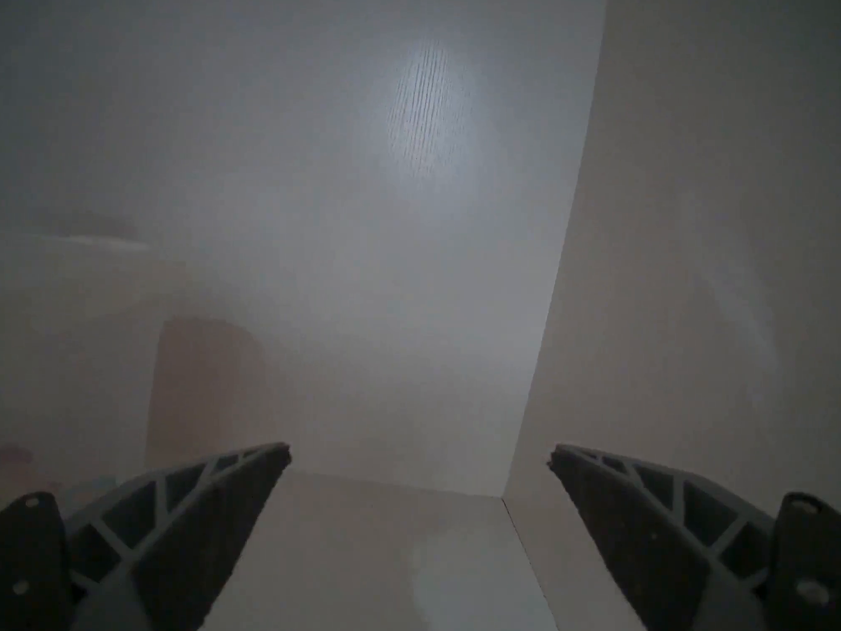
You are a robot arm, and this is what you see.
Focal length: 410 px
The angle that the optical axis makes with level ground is 3 deg.
